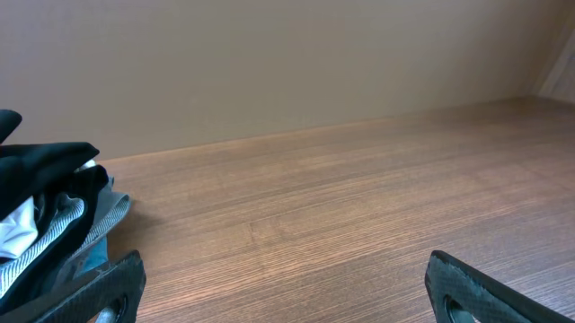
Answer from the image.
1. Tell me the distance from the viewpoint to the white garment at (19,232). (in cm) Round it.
23
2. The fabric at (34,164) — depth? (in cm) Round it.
26
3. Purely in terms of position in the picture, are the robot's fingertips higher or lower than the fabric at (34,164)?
lower
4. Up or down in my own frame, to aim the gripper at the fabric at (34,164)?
down
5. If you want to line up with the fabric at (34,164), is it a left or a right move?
left
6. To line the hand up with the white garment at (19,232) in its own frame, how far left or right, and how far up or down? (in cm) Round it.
22 left, then 8 down
